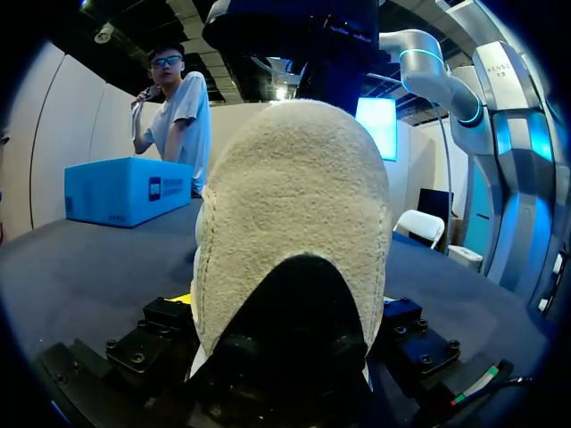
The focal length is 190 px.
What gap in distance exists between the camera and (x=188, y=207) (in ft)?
1.814

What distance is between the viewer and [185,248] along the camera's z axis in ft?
0.803

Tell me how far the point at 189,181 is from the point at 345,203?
0.662 meters

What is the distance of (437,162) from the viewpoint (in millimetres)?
2177

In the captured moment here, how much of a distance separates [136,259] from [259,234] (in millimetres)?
224

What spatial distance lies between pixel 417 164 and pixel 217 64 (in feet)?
13.500

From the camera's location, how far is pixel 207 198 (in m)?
0.062

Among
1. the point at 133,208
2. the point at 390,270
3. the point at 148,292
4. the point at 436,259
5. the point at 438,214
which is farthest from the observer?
the point at 438,214

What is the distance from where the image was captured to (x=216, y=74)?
311.3cm

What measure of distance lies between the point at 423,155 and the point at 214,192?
3.056 m

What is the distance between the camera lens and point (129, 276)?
14.3 centimetres

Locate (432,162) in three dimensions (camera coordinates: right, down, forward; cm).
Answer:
(231.3, -86.5, 217.7)

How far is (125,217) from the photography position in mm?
275

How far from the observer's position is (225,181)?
0.060 m

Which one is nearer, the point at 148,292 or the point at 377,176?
the point at 377,176

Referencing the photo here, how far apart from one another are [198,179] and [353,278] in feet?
3.154

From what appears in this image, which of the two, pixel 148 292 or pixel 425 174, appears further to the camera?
pixel 425 174

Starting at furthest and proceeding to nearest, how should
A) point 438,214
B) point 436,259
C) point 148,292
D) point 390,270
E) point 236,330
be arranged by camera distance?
point 438,214 > point 436,259 > point 390,270 > point 148,292 > point 236,330

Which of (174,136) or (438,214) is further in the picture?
(438,214)

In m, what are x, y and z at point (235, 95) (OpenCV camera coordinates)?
(-1.232, -3.088, 3.925)

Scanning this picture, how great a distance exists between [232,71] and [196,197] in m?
3.945

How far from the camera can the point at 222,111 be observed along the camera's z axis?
2.128m

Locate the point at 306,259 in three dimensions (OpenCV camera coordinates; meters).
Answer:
(0.006, 0.012, 0.052)
